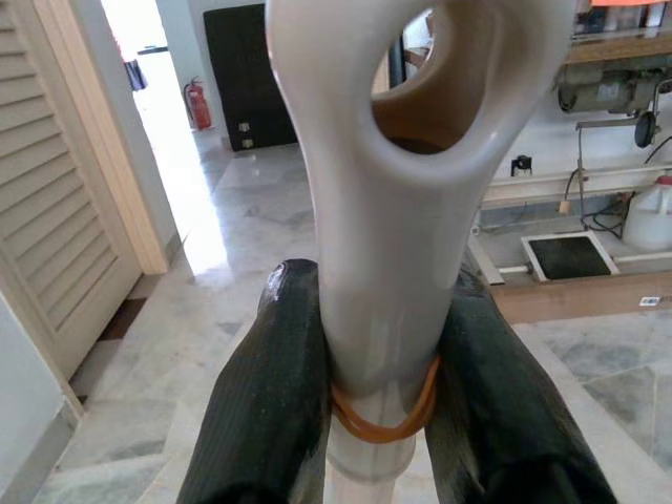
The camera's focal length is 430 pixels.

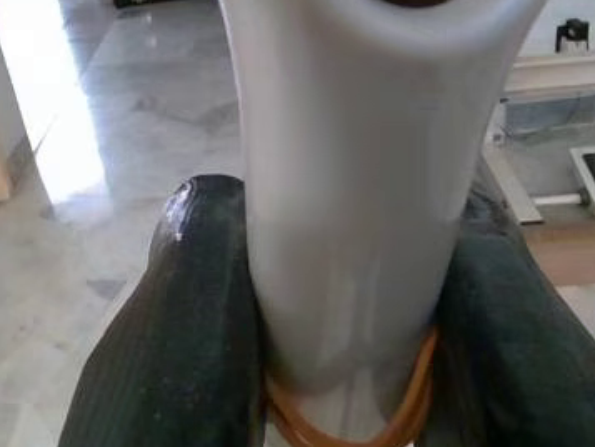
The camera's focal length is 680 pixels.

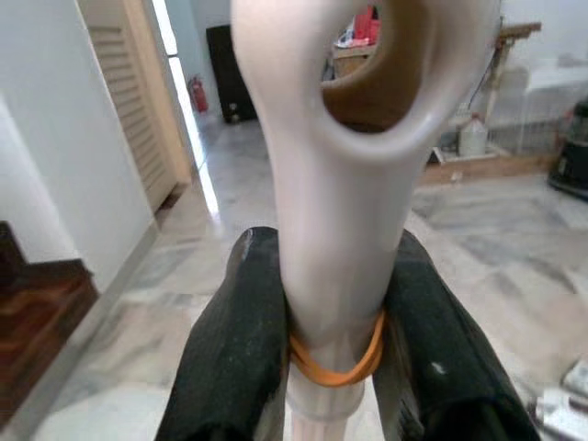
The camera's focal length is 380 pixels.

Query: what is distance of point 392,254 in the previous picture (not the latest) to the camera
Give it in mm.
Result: 65 millimeters.
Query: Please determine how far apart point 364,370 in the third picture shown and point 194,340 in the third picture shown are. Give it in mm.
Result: Approximately 33 millimeters.
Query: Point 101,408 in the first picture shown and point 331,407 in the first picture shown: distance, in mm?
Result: Estimated: 1314 millimeters.
